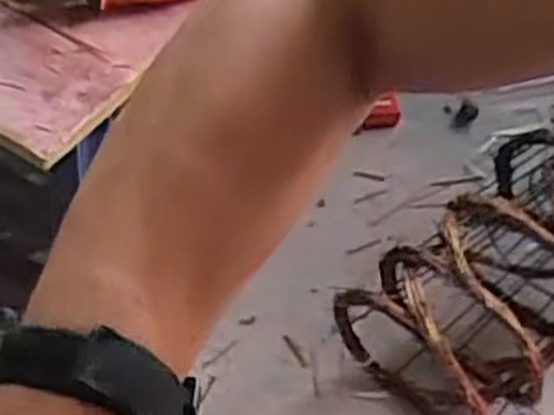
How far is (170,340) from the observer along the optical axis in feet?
1.001

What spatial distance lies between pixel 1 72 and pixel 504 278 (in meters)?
0.613

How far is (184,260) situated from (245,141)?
4.9 centimetres

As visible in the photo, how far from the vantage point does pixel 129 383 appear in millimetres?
283

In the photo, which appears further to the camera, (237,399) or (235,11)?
(237,399)

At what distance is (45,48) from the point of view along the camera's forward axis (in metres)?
0.592

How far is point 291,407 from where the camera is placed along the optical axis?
3.101ft

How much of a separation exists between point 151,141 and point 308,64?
0.222ft

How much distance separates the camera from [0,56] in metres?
0.580

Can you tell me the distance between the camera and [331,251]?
107.0 cm

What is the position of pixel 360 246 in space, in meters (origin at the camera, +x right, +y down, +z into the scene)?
(0.099, 0.048, 1.091)

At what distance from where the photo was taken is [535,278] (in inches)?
39.13

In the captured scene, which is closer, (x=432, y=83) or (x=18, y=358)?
(x=18, y=358)

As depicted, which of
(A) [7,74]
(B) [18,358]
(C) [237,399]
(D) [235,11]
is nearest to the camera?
(B) [18,358]

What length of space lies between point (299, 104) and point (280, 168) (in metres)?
0.024

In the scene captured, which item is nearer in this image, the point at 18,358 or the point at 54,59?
the point at 18,358

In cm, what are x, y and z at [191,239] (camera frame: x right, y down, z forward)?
(-3.0, 1.1, 31.3)

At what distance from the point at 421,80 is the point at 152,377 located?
148 mm

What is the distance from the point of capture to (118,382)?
27.9 centimetres

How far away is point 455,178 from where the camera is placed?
3.868 feet

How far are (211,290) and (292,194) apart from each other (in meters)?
0.049

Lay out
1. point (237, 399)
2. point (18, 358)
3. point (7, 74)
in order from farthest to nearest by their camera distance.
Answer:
point (237, 399), point (7, 74), point (18, 358)

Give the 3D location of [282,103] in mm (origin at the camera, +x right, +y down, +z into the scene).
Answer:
(1, -38, 335)
